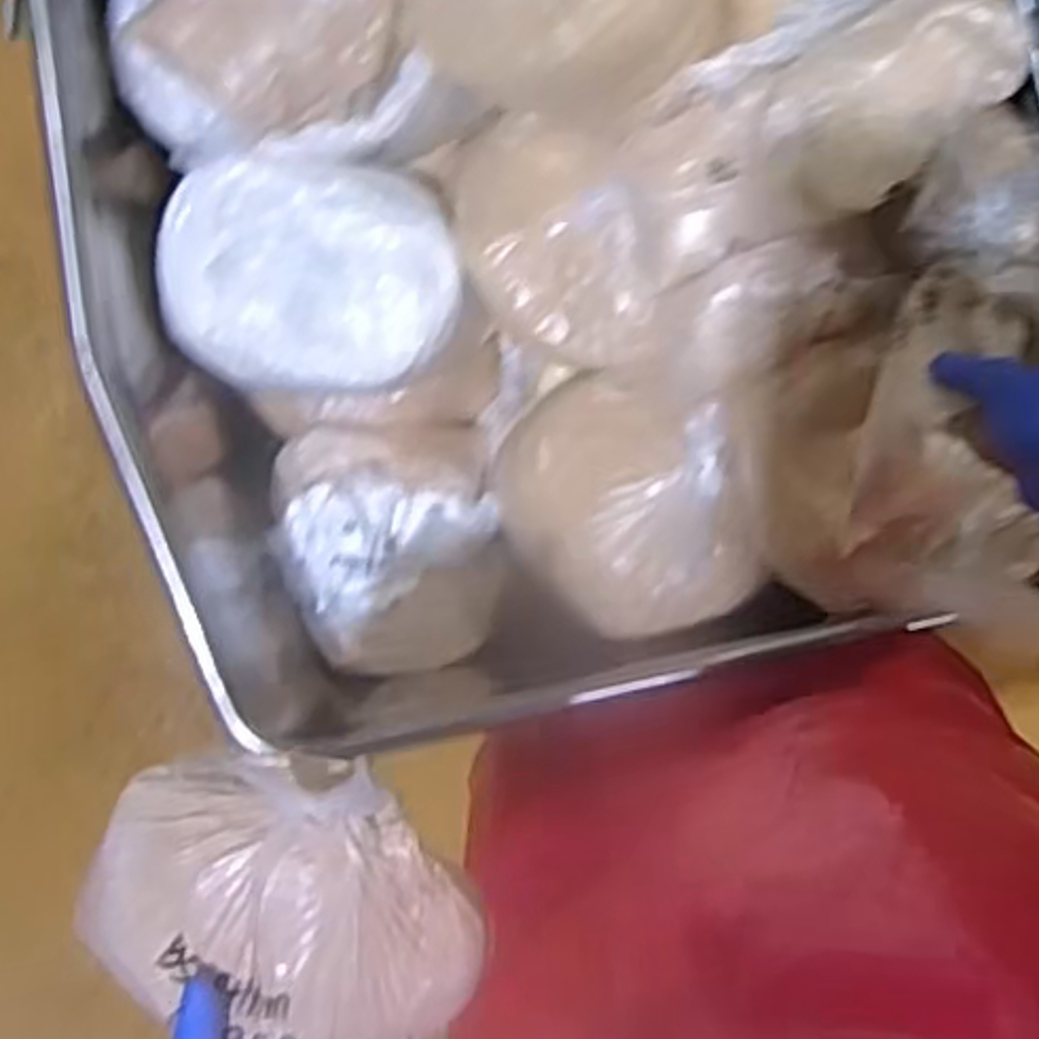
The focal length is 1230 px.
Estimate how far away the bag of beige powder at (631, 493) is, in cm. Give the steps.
Edges: (496, 500), (764, 500)
Actual span ≈ 21.4 cm
Apparent span = 764 − 496 = 268 px
Distance from the camera = focal length × actual span ÷ apparent span = 1230 × 21.4 ÷ 268 = 98.2 cm
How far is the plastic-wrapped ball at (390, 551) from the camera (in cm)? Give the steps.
Edges: (395, 428), (395, 677)
Actual span ≈ 22.3 cm
Apparent span = 677 − 428 = 249 px
Distance from the camera = focal length × actual span ÷ apparent span = 1230 × 22.3 ÷ 249 = 110.2 cm
